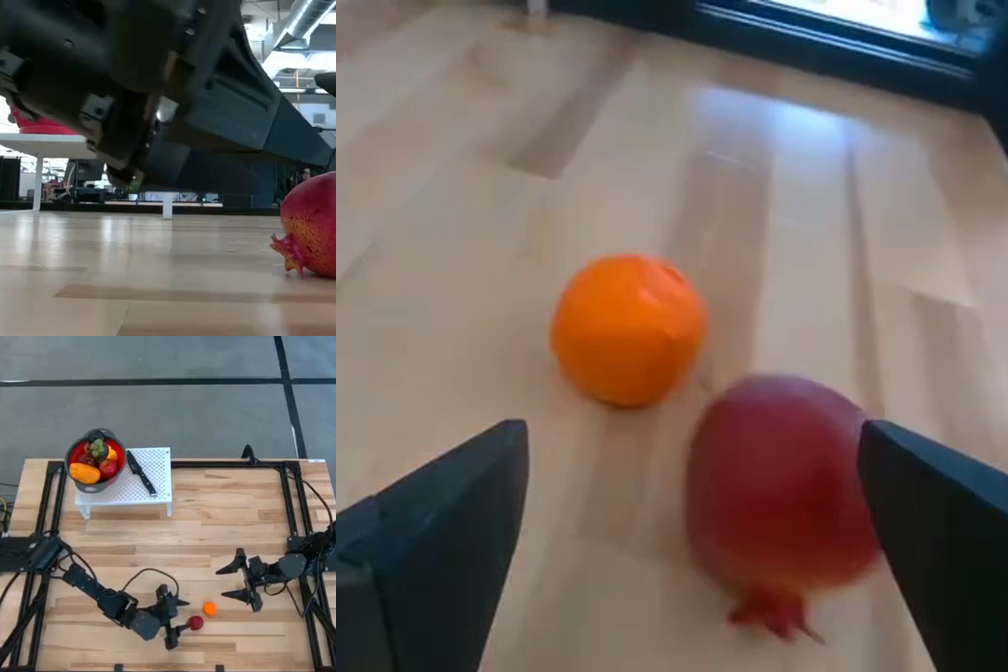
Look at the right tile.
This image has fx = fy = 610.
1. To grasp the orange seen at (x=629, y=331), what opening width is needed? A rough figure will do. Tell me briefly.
roughly 0.04 m
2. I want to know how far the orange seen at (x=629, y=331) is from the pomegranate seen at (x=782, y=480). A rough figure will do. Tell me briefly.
Looks like 0.06 m.
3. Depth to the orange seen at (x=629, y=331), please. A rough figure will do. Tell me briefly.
Close to 0.16 m.
